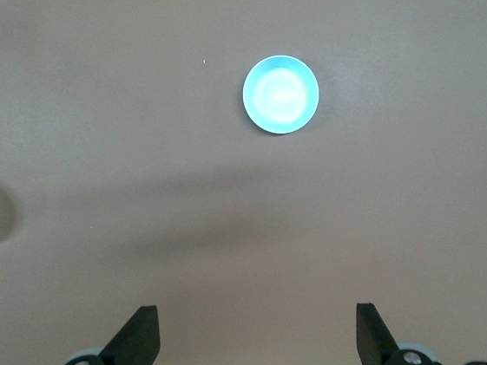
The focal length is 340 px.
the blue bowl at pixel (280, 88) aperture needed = 12 cm
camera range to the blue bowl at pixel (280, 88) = 56 cm
